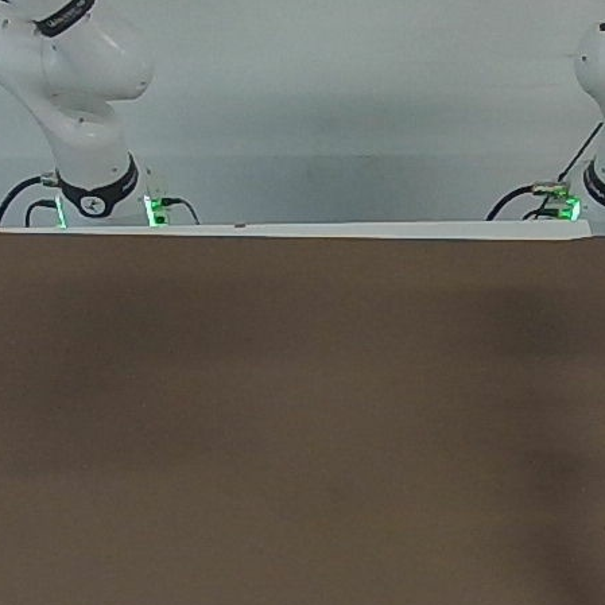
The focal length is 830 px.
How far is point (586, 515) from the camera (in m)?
0.979
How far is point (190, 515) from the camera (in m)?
0.969
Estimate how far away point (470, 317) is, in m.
1.161
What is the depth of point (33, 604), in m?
0.903
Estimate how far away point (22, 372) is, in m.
1.085
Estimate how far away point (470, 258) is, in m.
1.228
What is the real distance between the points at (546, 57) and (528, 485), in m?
1.076
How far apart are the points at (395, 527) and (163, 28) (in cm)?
116.8
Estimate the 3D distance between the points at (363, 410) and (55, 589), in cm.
42.0
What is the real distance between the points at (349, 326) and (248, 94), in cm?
84.5
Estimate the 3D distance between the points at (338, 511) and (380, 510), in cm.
4.9
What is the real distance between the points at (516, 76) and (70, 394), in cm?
118.7
